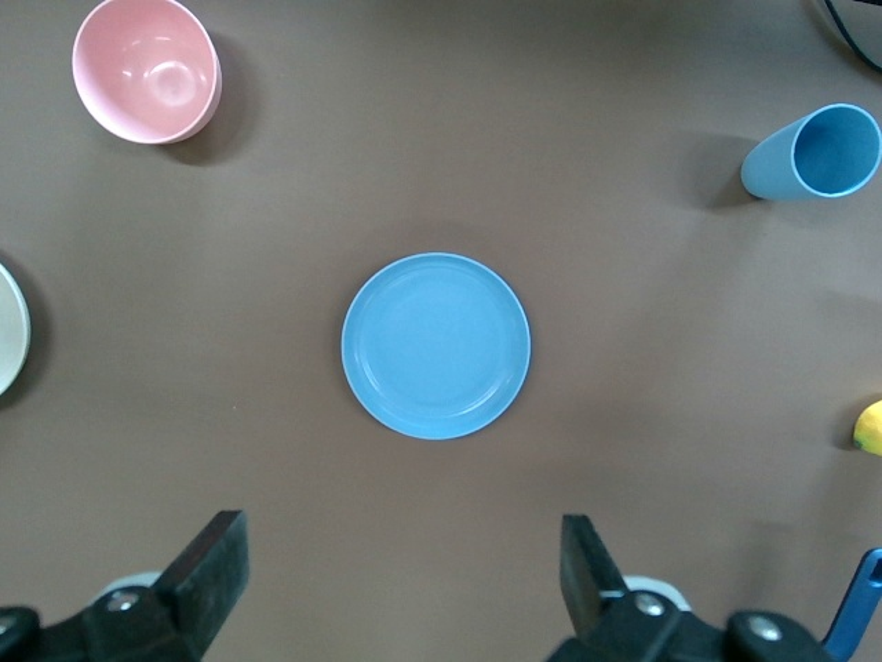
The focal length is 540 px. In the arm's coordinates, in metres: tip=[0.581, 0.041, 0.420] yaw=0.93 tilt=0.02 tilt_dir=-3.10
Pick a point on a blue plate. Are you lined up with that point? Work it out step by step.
Blue plate: pixel (436, 330)
Spot straight below the gripper: (435, 349)
Error right in the image ≈ 0.000 m
Error up in the image ≈ 0.021 m
Image right, in the arm's axes = (cos(yaw), sin(yaw)) = (cos(0.93), sin(0.93)) = (0.598, 0.802)
Image up, in the arm's axes = (-sin(yaw), cos(yaw)) = (-0.802, 0.598)
Move = error right · image right + error up · image up = 0.000 · (0.598, 0.802) + 0.021 · (-0.802, 0.598) = (-0.017, 0.013) m
Goal = tip + move = (0.581, 0.041) + (-0.017, 0.013) = (0.564, 0.054) m
Length of the move = √((-0.017)² + 0.013²) = 0.021 m
Lined up (within 0.02 m)? 0.021 ≥ 0.02, so no
